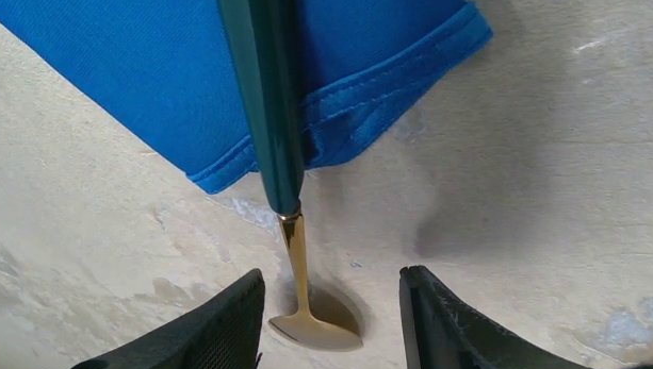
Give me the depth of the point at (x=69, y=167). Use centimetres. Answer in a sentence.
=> Seen from the camera, the point at (x=69, y=167) lies at a depth of 18.5 centimetres.
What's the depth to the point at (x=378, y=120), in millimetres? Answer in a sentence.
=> The point at (x=378, y=120) has a depth from the camera of 122 millimetres.
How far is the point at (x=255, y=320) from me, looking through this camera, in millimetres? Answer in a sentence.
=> The distance from the camera to the point at (x=255, y=320) is 130 millimetres.
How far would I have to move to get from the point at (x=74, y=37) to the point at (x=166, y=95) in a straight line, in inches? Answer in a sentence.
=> The direct distance between the point at (x=74, y=37) and the point at (x=166, y=95) works out to 1.0 inches.
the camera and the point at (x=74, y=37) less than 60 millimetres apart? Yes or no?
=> No.
